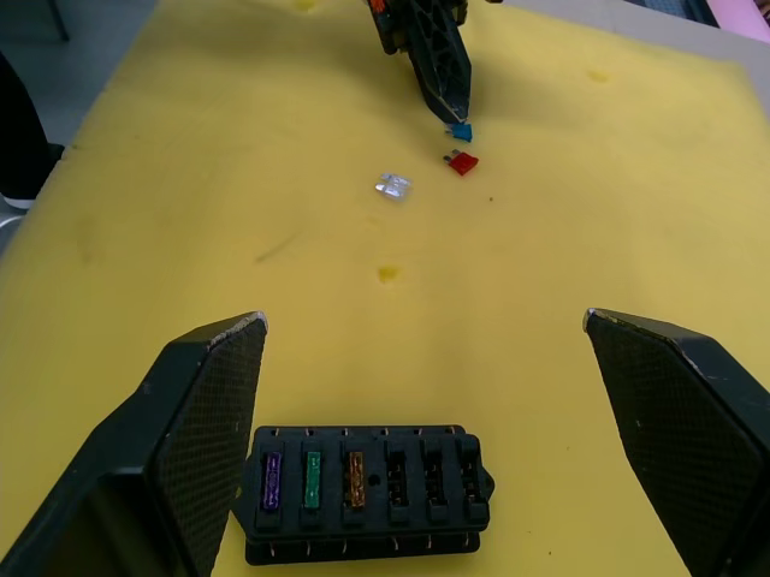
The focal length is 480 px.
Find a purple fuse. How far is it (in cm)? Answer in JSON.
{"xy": [271, 498], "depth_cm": 16.9}
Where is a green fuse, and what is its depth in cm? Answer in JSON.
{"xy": [314, 457], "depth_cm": 17.8}
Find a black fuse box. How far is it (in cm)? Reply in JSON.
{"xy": [330, 493], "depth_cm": 17.6}
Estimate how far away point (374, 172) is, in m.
0.30
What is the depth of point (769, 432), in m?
0.06
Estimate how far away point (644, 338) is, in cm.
8.0
